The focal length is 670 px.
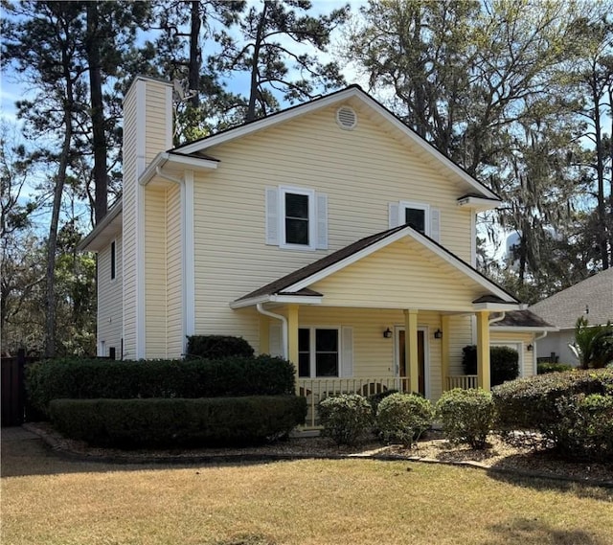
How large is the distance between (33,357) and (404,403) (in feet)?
35.5

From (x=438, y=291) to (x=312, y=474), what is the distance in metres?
6.53

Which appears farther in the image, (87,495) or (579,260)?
(579,260)

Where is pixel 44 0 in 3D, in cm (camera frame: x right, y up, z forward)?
(-943, 979, 2402)

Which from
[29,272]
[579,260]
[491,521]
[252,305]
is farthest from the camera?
[579,260]

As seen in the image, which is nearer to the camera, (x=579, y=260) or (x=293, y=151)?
(x=293, y=151)

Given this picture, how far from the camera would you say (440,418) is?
34.6 feet

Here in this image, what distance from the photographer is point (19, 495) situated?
7609mm

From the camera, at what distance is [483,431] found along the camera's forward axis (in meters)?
10.0

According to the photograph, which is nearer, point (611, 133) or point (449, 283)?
point (449, 283)

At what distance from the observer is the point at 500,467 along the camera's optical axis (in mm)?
8836

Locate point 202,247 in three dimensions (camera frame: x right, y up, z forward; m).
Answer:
(-2.13, 0.51, 13.65)

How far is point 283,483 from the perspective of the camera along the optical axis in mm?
8055

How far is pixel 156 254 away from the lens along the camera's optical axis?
1452 centimetres

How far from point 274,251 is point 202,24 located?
18.8 m

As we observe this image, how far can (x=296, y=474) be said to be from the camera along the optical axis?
8.63 m

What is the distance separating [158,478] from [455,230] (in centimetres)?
1078

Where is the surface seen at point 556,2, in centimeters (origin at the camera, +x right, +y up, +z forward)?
(903, 978, 2416)

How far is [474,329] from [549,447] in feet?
24.8

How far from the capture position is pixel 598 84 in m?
38.1

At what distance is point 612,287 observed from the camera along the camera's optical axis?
24719mm

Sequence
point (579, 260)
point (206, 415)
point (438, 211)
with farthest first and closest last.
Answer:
1. point (579, 260)
2. point (438, 211)
3. point (206, 415)

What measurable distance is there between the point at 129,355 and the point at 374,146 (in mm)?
7507
